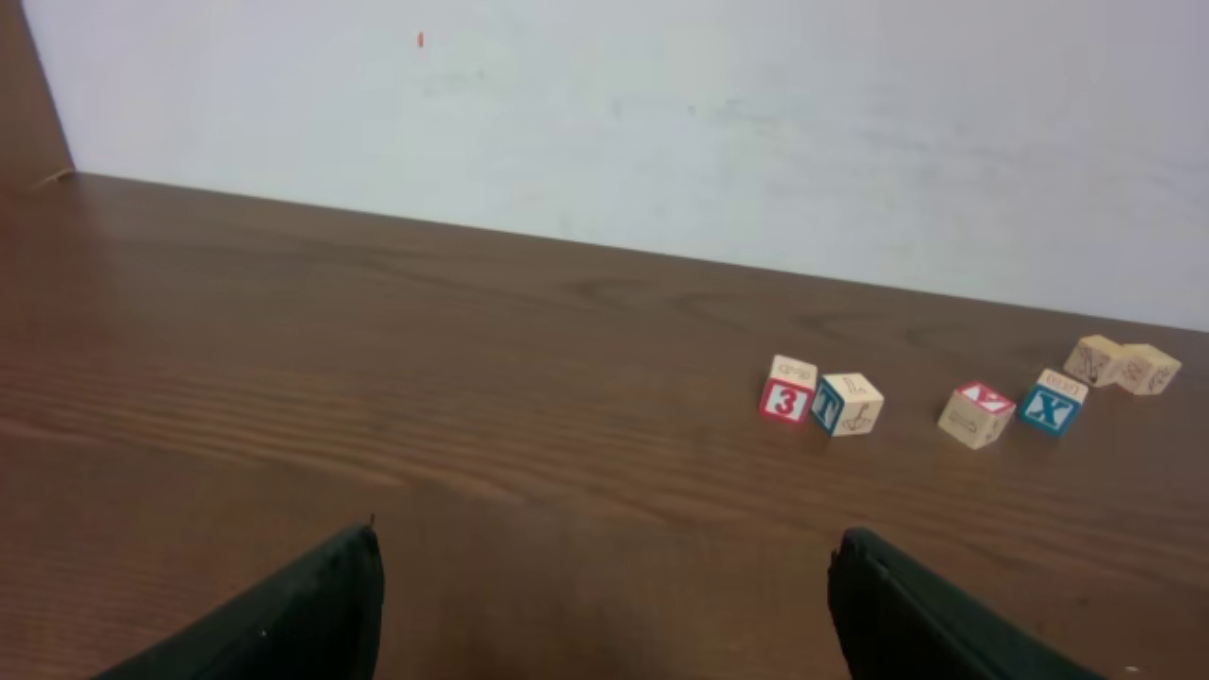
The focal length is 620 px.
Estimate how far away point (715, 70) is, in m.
0.52
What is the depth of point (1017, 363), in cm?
50.9
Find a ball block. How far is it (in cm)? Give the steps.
Pixel: (1147, 367)
Edges: (1124, 360), (1168, 382)
Apparent span = sqrt((1168 - 1124)^2 + (382 - 360)^2) = 49 px
True span ≈ 3.7 cm
Depth = focal length * true span / apparent span = 620 * 3.7 / 49 = 46.8 cm
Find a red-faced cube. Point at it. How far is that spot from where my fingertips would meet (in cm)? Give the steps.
Where the fingertips would meet: pixel (602, 558), depth ≈ 9.5 cm
Red-faced cube: pixel (786, 399), depth ≈ 39.6 cm
Ahead = object depth - fingertip depth = 39.6 - 9.5 = 30.1 cm
Right of the fingertips ≈ 11.6 cm
Down from the fingertips ≈ 0.4 cm
Straight-line distance = sqrt(ahead^2 + right^2 + down^2) = sqrt(30.1^2 + 11.6^2 + 0.4^2) = 32.3 cm
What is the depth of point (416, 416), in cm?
36.3
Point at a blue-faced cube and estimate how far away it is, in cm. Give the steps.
Pixel: (1055, 397)
Edges: (1040, 427), (1066, 376)
Apparent span = sqrt((1066 - 1040)^2 + (427 - 376)^2) = 57 px
True span ≈ 4.0 cm
Depth = focal length * true span / apparent span = 620 * 4.0 / 57 = 43.5 cm
